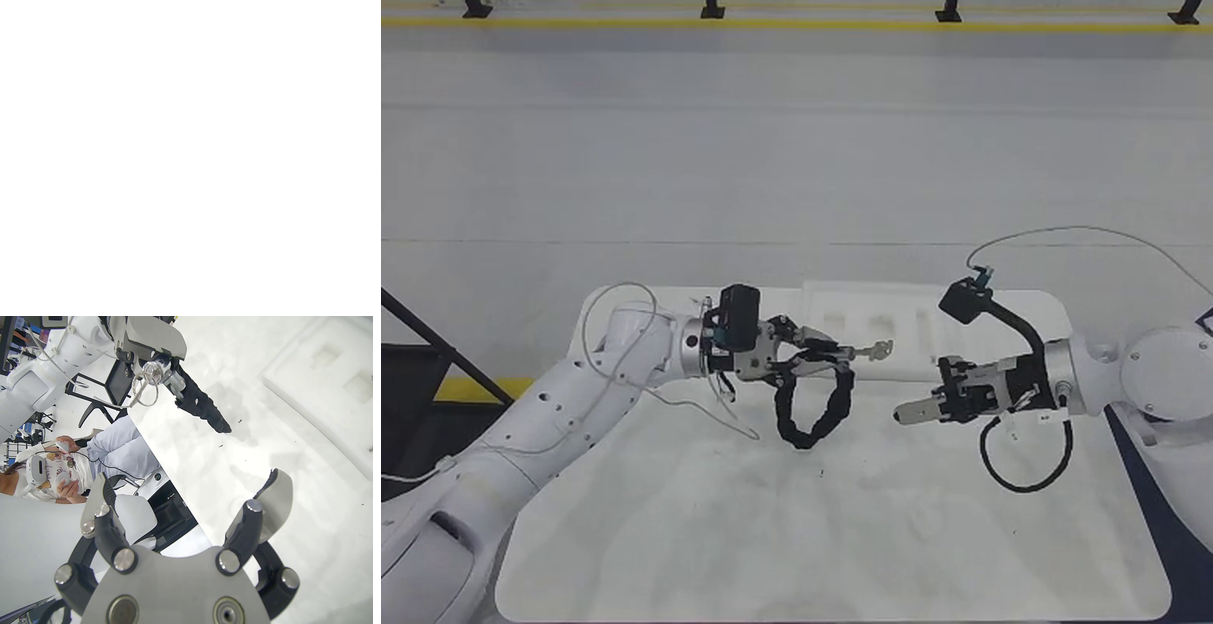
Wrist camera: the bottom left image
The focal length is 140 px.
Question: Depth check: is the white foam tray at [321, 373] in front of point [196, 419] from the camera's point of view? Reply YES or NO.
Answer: YES

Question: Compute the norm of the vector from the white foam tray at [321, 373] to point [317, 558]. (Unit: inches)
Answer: 15.3 in

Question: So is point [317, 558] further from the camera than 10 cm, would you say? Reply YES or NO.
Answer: YES

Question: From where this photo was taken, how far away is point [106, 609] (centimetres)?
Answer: 4.4 cm

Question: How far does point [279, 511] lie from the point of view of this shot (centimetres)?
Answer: 7.3 cm

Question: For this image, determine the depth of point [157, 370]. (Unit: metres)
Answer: 0.117 m

